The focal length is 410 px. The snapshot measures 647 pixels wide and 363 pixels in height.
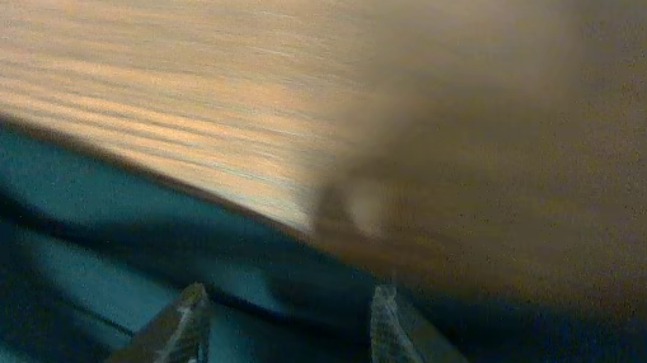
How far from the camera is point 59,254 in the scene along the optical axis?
14.9 centimetres

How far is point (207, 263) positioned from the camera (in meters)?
0.140

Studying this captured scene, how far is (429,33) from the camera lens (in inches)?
5.32

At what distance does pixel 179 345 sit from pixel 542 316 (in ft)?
0.345

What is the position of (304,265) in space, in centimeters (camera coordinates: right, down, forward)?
(-0.6, 2.7, 13.5)

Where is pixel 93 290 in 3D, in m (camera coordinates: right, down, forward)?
(-0.084, 0.040, 0.145)

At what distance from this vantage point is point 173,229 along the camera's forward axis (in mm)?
142

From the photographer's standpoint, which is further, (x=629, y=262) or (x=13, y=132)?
(x=13, y=132)

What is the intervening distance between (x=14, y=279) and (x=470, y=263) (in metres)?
0.166

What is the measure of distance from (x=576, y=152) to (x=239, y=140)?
0.106 meters

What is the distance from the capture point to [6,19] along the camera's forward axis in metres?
0.158

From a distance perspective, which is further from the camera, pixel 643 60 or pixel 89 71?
pixel 89 71

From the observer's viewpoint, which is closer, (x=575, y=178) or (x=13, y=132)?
(x=575, y=178)

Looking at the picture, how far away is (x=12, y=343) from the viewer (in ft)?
0.486

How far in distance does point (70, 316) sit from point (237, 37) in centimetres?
12.0

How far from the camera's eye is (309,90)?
140mm

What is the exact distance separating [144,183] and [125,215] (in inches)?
0.53

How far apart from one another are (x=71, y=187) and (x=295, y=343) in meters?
0.100

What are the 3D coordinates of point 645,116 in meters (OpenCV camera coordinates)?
(0.093, -0.019, 0.126)

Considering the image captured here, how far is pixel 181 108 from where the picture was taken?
0.146 meters

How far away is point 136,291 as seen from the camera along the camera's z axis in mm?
143
